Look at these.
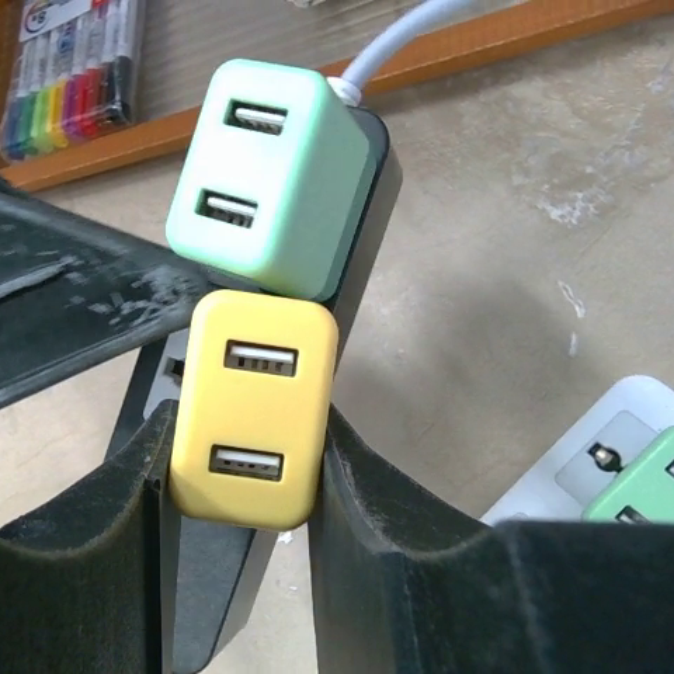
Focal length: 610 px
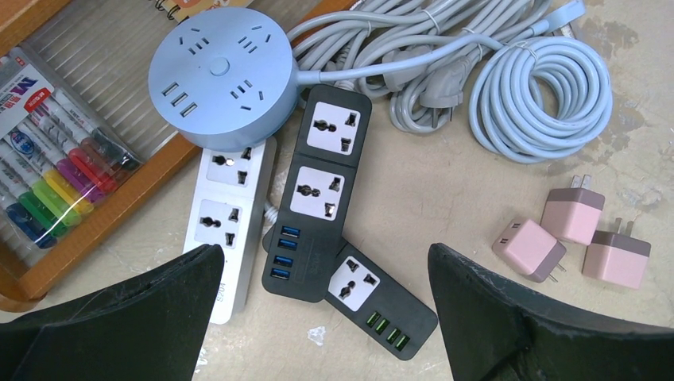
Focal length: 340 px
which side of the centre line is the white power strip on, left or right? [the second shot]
left
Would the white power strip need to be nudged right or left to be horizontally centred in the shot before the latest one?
left
